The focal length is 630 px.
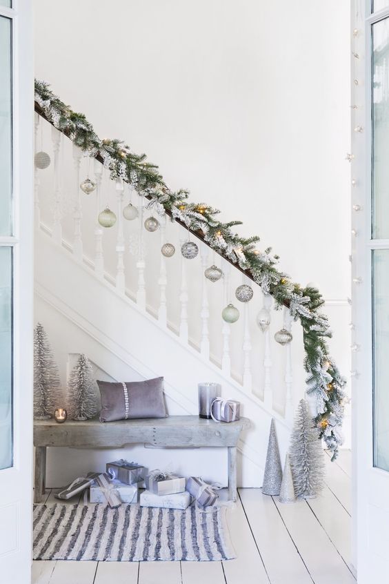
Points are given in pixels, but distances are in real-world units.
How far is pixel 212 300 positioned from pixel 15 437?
216 centimetres

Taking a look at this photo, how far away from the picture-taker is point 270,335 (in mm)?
4137

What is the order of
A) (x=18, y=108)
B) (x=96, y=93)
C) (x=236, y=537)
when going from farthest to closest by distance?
(x=96, y=93), (x=236, y=537), (x=18, y=108)

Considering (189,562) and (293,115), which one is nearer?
(189,562)

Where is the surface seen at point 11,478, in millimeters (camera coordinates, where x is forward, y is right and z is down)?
(2145, -627, 639)

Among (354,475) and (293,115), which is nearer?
(354,475)

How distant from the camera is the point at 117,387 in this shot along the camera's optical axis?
317 centimetres

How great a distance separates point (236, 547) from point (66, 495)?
2.95 ft

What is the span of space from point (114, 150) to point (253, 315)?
156cm

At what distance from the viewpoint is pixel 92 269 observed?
10.8 feet

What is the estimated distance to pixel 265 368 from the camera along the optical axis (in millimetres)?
3381

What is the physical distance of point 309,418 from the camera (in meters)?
3.17

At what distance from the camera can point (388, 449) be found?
2.13 m

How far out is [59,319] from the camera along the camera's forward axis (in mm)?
3297

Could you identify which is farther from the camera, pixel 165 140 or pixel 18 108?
pixel 165 140

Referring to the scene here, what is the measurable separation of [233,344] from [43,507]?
1700 mm

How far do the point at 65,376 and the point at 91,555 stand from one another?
1.07 meters

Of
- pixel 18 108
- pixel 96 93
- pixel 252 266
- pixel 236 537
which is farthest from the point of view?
pixel 96 93

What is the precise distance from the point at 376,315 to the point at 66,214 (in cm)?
246

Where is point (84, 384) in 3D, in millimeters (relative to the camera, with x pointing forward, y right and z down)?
(3182, -559, 468)

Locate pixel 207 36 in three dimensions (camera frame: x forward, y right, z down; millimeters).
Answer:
(4133, 84, -1681)

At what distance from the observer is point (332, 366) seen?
10.3ft

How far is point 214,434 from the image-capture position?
3121 mm
